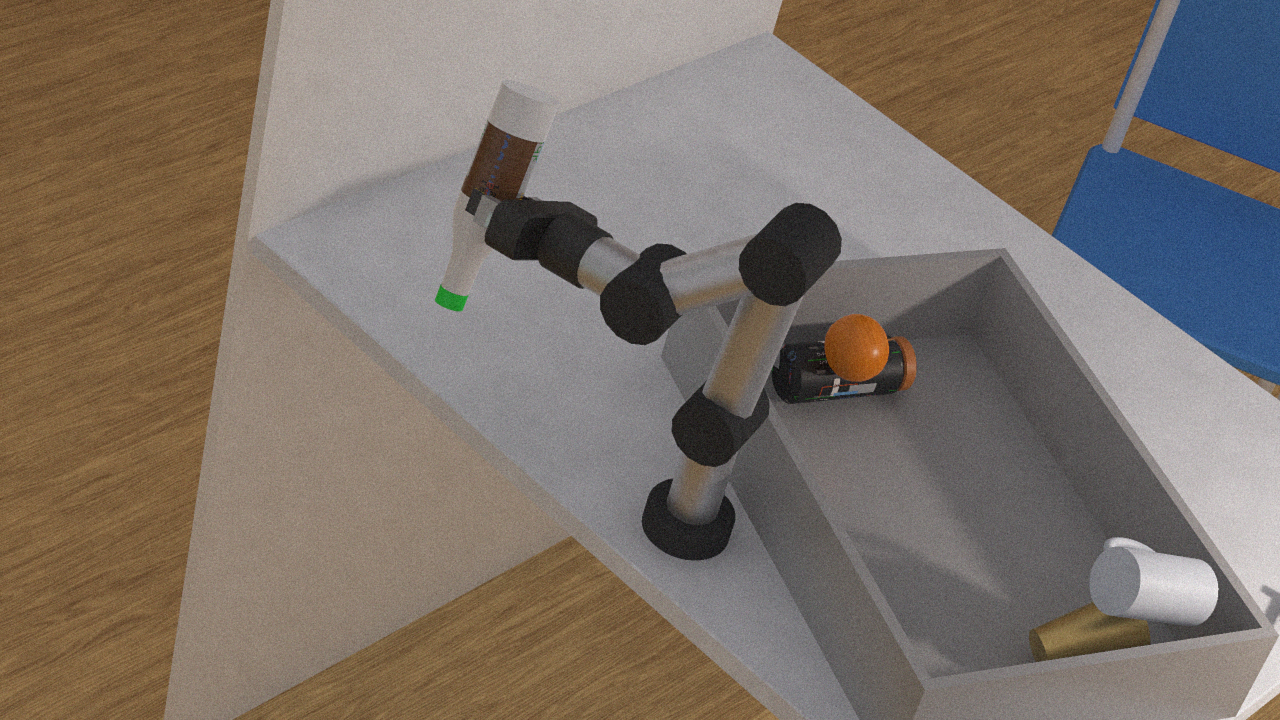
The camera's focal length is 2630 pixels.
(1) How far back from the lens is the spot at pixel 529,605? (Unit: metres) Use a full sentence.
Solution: The camera sees the spot at pixel 529,605 at a depth of 3.78 m.
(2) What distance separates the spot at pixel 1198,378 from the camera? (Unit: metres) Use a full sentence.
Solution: The scene depth at the spot at pixel 1198,378 is 3.07 m.
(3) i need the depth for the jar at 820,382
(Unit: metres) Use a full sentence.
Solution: From where the picture was taken, the jar at 820,382 is about 2.83 m away.
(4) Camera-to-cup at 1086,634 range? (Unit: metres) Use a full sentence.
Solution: The cup at 1086,634 sits 2.60 m from the camera.
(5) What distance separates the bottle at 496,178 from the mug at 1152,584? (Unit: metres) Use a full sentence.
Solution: The vector from the bottle at 496,178 to the mug at 1152,584 has a length of 0.74 m.
